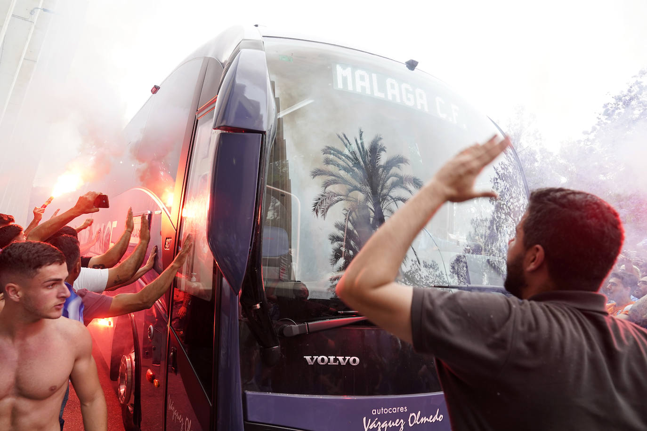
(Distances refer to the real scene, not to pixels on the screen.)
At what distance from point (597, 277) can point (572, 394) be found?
1.08 ft

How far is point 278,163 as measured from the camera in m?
2.58

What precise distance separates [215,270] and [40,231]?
7.40 ft

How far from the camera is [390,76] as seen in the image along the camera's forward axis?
315 centimetres

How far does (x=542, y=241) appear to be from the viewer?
1281 mm

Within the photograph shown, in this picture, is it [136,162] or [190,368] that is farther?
[136,162]

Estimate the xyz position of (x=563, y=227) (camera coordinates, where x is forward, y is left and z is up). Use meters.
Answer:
(1.25, -0.66, -0.03)

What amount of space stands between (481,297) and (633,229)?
565 inches

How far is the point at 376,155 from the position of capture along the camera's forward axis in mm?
2756

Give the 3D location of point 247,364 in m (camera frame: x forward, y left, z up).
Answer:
(2.28, 0.38, -0.74)

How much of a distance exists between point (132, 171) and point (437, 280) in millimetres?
3643

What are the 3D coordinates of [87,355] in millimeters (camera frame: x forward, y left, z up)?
(2400, 1237, -734)

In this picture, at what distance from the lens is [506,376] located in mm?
1154

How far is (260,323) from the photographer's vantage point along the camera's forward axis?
7.61ft

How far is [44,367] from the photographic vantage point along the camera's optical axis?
2.22m

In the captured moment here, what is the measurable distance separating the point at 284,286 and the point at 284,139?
0.85 m

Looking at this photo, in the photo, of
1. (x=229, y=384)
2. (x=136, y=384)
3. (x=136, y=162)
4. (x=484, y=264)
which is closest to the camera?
(x=229, y=384)

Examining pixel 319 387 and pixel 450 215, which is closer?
pixel 319 387

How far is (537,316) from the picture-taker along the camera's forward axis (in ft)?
3.90

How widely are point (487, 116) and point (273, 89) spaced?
5.71ft

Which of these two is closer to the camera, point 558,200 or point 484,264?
point 558,200

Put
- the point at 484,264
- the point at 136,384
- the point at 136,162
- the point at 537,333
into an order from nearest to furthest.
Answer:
the point at 537,333
the point at 484,264
the point at 136,384
the point at 136,162

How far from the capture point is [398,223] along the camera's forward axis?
119cm
